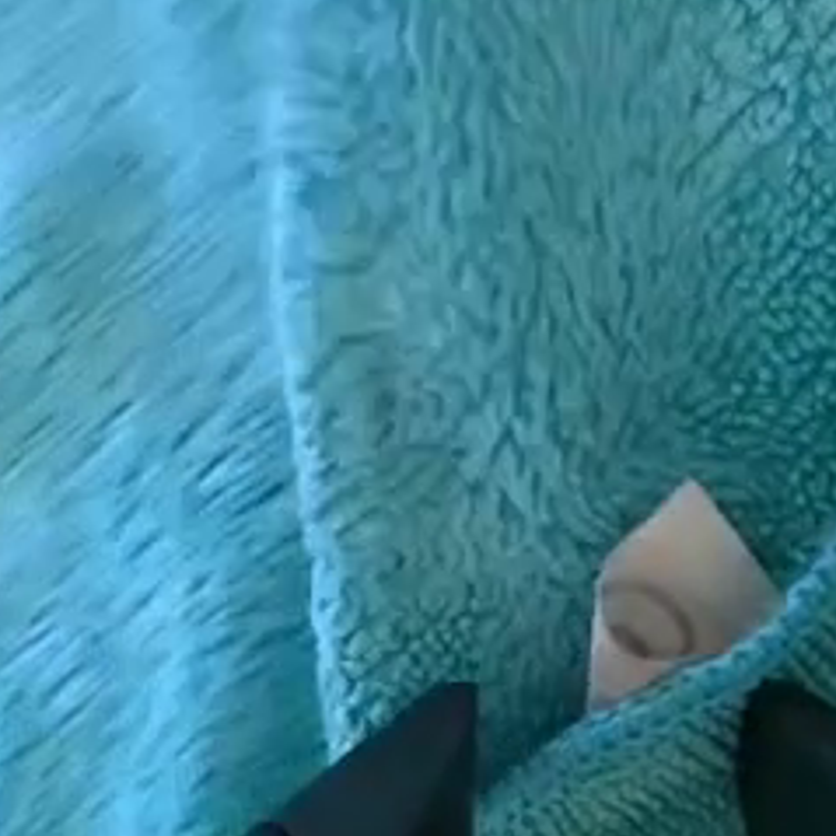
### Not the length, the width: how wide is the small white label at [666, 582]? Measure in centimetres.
1.3 centimetres

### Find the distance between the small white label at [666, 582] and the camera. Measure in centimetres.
11.3 centimetres

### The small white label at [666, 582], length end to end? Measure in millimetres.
19 millimetres

